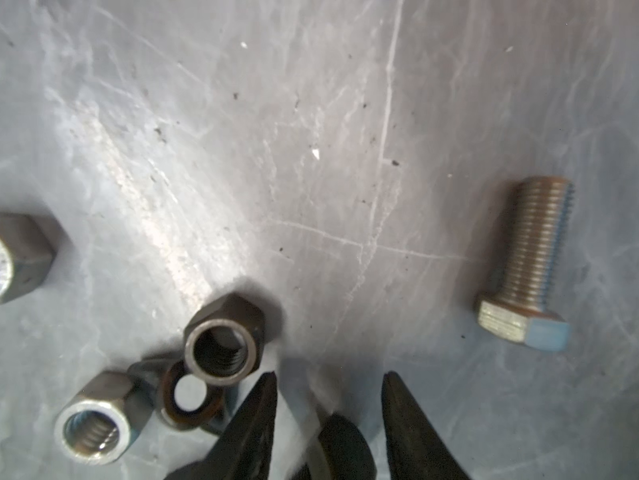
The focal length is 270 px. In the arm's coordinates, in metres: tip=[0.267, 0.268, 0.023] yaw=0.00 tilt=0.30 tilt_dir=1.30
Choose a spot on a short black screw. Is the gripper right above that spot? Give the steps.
Short black screw: pixel (340, 436)
Spot straight below the gripper: (324, 368)
Gap right in the image ≈ 0.005 m
Gap up in the image ≈ -0.019 m
Image right, in the arm's axes = (cos(yaw), sin(yaw)) = (cos(0.00), sin(0.00)) = (1.000, 0.000)
Image up, in the arm's axes = (-sin(yaw), cos(yaw)) = (0.000, 1.000)
Move = gap right × image right + gap up × image up = 0.005 × (1.000, 0.000) + (-0.019) × (0.000, 1.000) = (0.005, -0.019) m
Goal = tip + move = (0.267, 0.268) + (0.005, -0.019) = (0.272, 0.249) m
Length of the move = √(0.005² + (-0.019)²) = 0.01965 m
Lined up (within 0.02 m)? 0.01965 < 0.02, so yes
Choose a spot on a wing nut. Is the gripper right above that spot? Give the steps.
Wing nut: pixel (189, 395)
Spot straight below the gripper: (324, 368)
Gap right in the image ≈ -0.045 m
Gap up in the image ≈ 0.001 m
Image right, in the arm's axes = (cos(yaw), sin(yaw)) = (cos(0.00), sin(0.00)) = (1.000, 0.000)
Image up, in the arm's axes = (-sin(yaw), cos(yaw)) = (0.000, 1.000)
Move = gap right × image right + gap up × image up = -0.045 × (1.000, 0.000) + 0.001 × (0.000, 1.000) = (-0.045, 0.001) m
Goal = tip + move = (0.267, 0.268) + (-0.045, 0.001) = (0.222, 0.269) m
Length of the move = √((-0.045)² + 0.001²) = 0.045 m
Lined up (within 0.02 m)? 0.045 ≥ 0.02, so no
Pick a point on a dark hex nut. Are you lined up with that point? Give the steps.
Dark hex nut: pixel (224, 336)
Spot straight below the gripper: (324, 368)
Gap right in the image ≈ -0.036 m
Gap up in the image ≈ 0.015 m
Image right, in the arm's axes = (cos(yaw), sin(yaw)) = (cos(0.00), sin(0.00)) = (1.000, 0.000)
Image up, in the arm's axes = (-sin(yaw), cos(yaw)) = (0.000, 1.000)
Move = gap right × image right + gap up × image up = -0.036 × (1.000, 0.000) + 0.015 × (0.000, 1.000) = (-0.036, 0.015) m
Goal = tip + move = (0.267, 0.268) + (-0.036, 0.015) = (0.231, 0.283) m
Length of the move = √((-0.036)² + 0.015²) = 0.039 m
Lined up (within 0.02 m)? 0.039 ≥ 0.02, so no
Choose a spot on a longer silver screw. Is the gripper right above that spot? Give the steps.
Longer silver screw: pixel (530, 257)
Spot straight below the gripper: (324, 368)
Gap right in the image ≈ 0.065 m
Gap up in the image ≈ 0.044 m
Image right, in the arm's axes = (cos(yaw), sin(yaw)) = (cos(0.00), sin(0.00)) = (1.000, 0.000)
Image up, in the arm's axes = (-sin(yaw), cos(yaw)) = (0.000, 1.000)
Move = gap right × image right + gap up × image up = 0.065 × (1.000, 0.000) + 0.044 × (0.000, 1.000) = (0.065, 0.044) m
Goal = tip + move = (0.267, 0.268) + (0.065, 0.044) = (0.332, 0.312) m
Length of the move = √(0.065² + 0.044²) = 0.078 m
Lined up (within 0.02 m)? 0.078 ≥ 0.02, so no
